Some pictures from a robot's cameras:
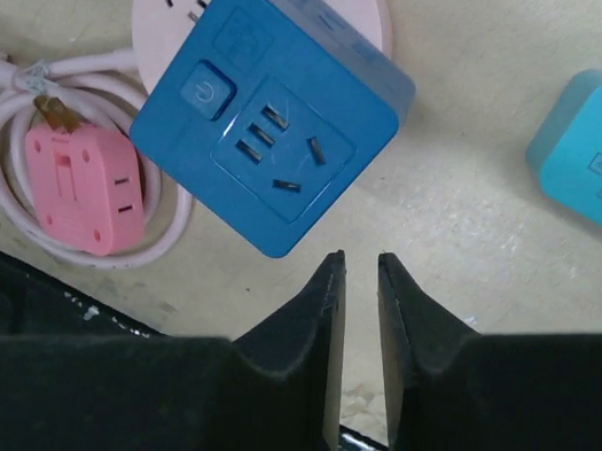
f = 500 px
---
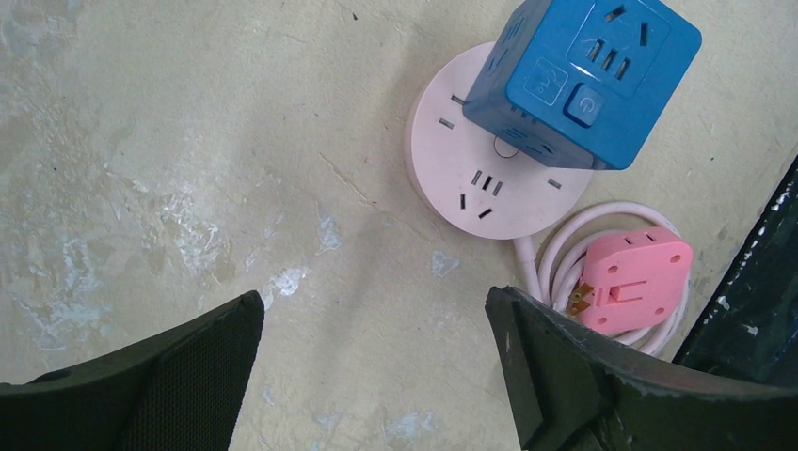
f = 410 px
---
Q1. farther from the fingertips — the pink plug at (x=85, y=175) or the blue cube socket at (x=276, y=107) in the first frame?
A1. the pink plug

